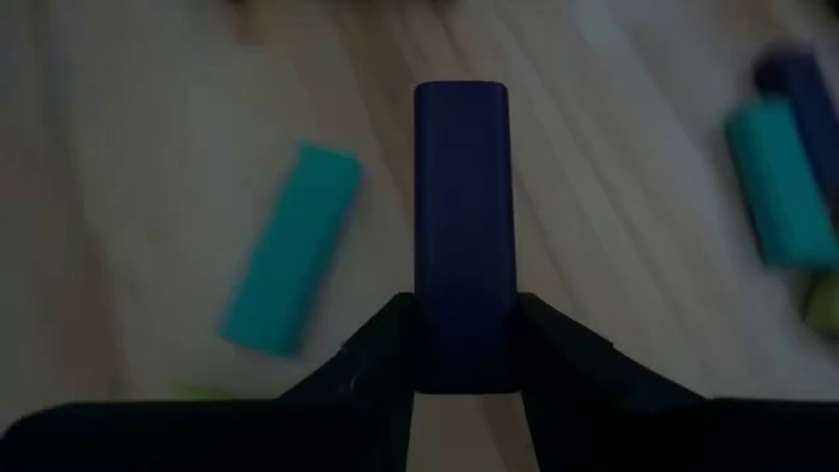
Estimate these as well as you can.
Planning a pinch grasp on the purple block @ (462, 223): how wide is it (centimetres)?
2.3 cm.
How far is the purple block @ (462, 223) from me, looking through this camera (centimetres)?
9.8 cm.
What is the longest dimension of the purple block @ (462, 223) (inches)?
2.9 in.
